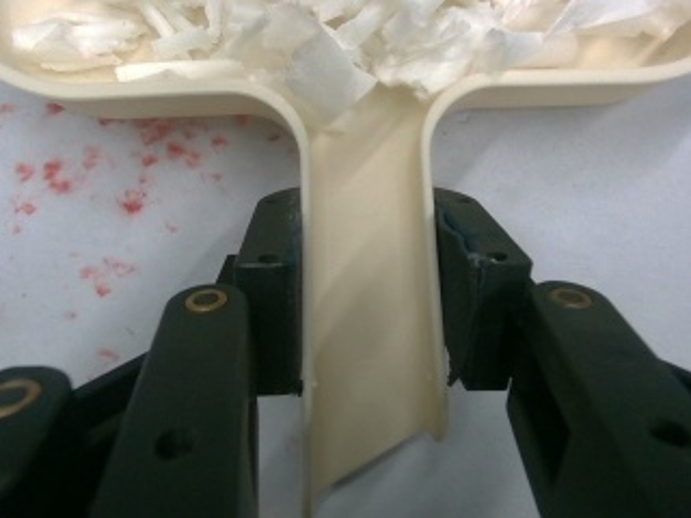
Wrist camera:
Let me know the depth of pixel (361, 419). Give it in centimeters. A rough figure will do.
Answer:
About 9 cm
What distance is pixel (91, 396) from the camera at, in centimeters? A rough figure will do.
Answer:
About 6 cm
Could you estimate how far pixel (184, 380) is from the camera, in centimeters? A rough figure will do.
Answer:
About 5 cm
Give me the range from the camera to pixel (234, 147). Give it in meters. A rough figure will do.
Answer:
About 0.11 m
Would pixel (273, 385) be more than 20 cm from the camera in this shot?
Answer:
No
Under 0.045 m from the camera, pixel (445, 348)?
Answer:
No
